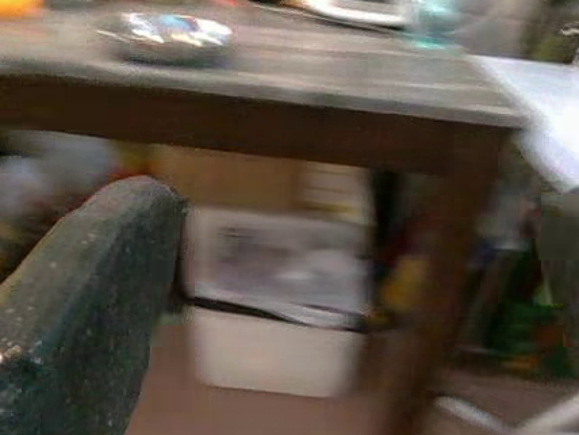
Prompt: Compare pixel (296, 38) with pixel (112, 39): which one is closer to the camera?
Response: Pixel (112, 39)

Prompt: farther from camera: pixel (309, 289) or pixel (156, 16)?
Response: Pixel (309, 289)

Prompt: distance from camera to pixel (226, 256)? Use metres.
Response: ~1.073 m

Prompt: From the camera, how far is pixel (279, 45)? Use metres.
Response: ~0.748 m

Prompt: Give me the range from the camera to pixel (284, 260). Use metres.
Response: ~1.069 m

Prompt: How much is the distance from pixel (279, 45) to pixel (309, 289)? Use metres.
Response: ~0.456 m

